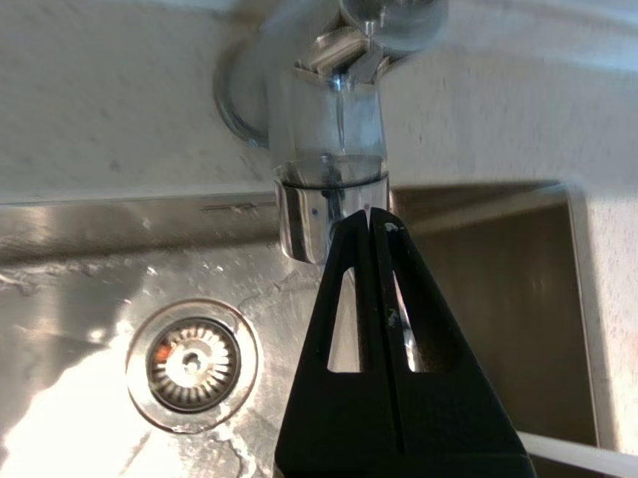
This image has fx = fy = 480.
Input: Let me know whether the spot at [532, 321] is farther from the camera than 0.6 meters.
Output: No.
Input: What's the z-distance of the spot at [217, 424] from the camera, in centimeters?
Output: 43.4 centimeters.
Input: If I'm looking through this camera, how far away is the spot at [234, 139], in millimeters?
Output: 237 millimeters.
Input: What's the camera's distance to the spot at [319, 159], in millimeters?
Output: 159 millimeters.
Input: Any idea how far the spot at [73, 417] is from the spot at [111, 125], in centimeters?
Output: 27.9 centimeters.
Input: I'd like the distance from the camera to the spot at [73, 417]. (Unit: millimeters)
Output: 386 millimeters.
